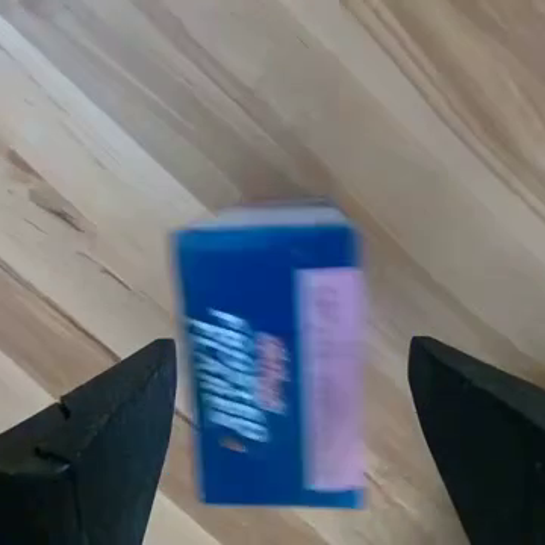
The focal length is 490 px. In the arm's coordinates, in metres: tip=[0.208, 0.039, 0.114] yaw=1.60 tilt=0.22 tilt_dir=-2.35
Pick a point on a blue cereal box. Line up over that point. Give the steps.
Blue cereal box: at (270, 279)
Where the gripper would land: (301, 344)
Offset right in the picture ≈ -0.008 m
Offset up in the picture ≈ 0.015 m
Picture right, in the arm's axes = (cos(yaw), sin(yaw)) = (cos(1.60), sin(1.60)) = (-0.029, 1.000)
Picture up, in the arm's axes = (-sin(yaw), cos(yaw)) = (-1.000, -0.029)
Move = offset right · picture right + offset up · picture up = -0.008 · (-0.029, 1.000) + 0.015 · (-1.000, -0.029) = (-0.015, -0.008) m
Goal = tip + move = (0.208, 0.039) + (-0.015, -0.008) = (0.193, 0.031) m
Distance to move = √((-0.015)² + (-0.008)²) = 0.017 m
Lined up before the move (within 0.02 m)? 0.017 < 0.02, so yes
